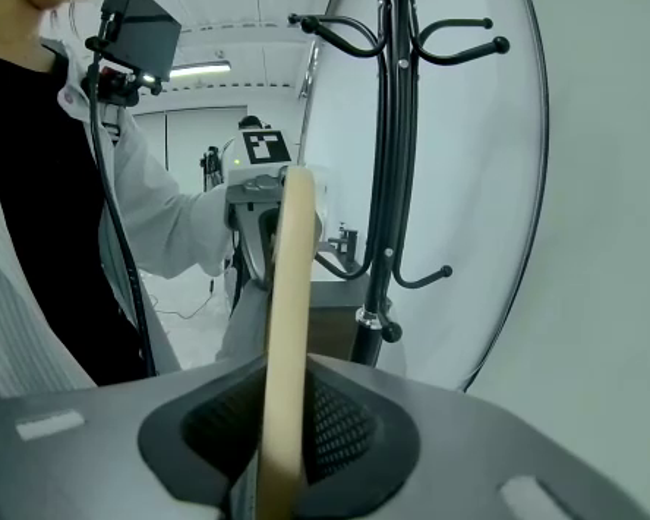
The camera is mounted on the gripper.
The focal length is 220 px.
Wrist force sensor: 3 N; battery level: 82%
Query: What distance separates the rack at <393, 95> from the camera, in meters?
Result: The rack at <393, 95> sits about 0.245 m away.
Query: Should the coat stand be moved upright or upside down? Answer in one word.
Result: Upright
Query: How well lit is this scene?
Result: Brightly lit
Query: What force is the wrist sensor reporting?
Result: The wrist sensor is reporting a force of 3 N.
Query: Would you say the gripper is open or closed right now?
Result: Closed, or nearly so
